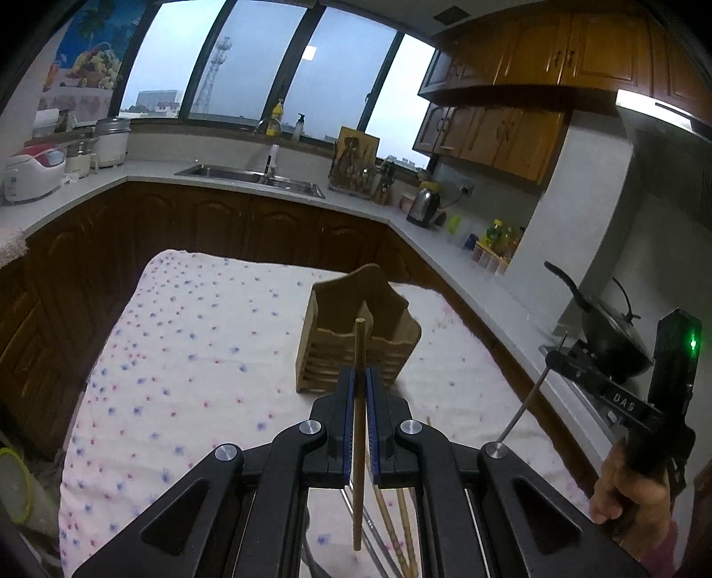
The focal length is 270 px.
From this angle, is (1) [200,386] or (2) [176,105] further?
(2) [176,105]

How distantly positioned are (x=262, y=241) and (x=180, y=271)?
84.8 cm

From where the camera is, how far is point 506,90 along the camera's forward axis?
0.863 metres

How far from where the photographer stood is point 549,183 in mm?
851

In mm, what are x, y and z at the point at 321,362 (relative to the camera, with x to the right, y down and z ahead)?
(-51, 76, 351)

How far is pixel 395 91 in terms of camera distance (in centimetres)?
161.4

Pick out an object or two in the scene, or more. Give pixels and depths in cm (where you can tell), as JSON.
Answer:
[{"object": "wooden holder", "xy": [333, 343], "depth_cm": 33.6}, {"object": "wooden chopstick", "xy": [359, 427]}, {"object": "desk", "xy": [187, 355], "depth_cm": 34.6}]

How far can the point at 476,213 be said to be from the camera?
5.159ft

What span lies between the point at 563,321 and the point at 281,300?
95.2 cm

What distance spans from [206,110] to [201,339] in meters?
1.882

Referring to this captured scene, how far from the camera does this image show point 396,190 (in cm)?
188.3

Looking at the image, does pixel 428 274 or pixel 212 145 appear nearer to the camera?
pixel 428 274

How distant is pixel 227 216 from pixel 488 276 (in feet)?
4.122

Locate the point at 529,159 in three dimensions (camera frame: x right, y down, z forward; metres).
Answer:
(0.709, -0.610, 0.881)

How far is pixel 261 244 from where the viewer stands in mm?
1311

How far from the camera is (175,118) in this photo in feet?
4.057

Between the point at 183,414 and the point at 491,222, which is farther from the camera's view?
the point at 491,222

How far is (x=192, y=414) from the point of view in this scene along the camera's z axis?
277 mm
